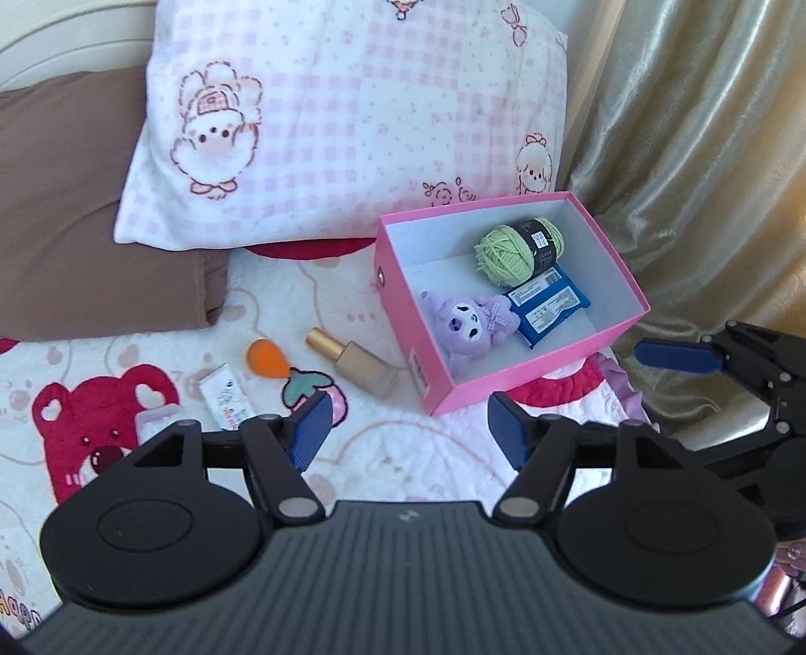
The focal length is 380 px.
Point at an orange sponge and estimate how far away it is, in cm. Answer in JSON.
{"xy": [267, 358], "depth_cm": 38.2}
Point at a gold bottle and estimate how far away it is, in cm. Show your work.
Location: (358, 363)
Endpoints: (306, 335), (392, 385)
Size in pixels = sqrt((392 - 306)**2 + (385 - 335)**2) = 99 px
Physical size ~ 11.1 cm
Depth = focal length * physical size / size in pixels = 380 * 11.1 / 99 = 42.6 cm
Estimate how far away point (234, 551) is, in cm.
4.7
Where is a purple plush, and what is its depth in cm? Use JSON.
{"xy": [466, 323], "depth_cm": 42.6}
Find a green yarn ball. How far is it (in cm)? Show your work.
Location: (514, 250)
Endpoints: (503, 224), (536, 276)
Size in pixels = sqrt((536 - 503)**2 + (276 - 224)**2) = 62 px
Physical size ~ 8.0 cm
Depth = focal length * physical size / size in pixels = 380 * 8.0 / 62 = 49.0 cm
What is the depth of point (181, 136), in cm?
30.1
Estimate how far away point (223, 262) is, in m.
0.427
